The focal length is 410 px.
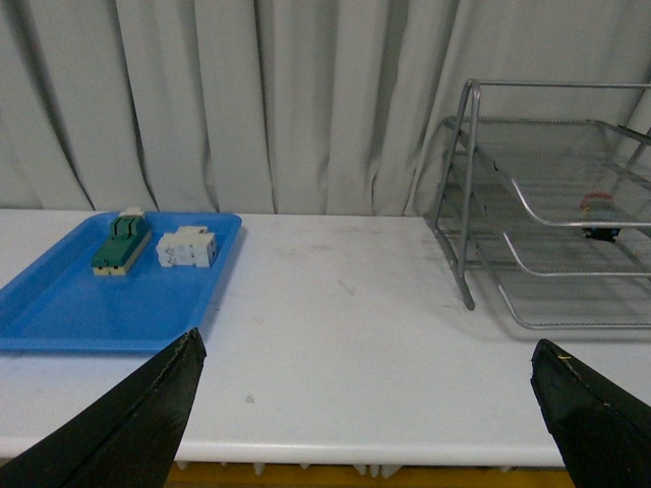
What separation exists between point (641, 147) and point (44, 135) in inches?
37.12

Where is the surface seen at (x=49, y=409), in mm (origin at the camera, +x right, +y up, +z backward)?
(-268, -155, -391)

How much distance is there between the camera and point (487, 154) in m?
0.49

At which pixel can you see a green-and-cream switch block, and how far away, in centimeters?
[122, 245], 59.8 centimeters

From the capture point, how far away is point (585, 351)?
47.1cm

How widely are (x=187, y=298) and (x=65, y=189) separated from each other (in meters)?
0.38

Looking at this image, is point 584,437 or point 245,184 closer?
point 584,437

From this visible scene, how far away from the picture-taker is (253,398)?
0.41 m

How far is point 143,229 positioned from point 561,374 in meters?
0.67

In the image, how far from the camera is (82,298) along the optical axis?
0.54 m

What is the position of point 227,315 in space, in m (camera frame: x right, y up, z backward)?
(-0.124, -0.083, -0.515)

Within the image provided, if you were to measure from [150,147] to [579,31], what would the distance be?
2.234 ft

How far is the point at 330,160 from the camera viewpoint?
26.98 inches

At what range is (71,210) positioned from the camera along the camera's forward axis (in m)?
0.76

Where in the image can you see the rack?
(549, 203)

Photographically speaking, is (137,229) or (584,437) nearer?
(584,437)

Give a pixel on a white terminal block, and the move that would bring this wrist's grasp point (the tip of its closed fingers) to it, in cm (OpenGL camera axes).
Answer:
(186, 247), offset (-20.9, 2.5, -48.5)

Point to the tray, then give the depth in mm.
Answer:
(62, 306), 525 mm

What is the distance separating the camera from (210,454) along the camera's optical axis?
1.172 ft

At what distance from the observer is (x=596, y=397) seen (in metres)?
0.08
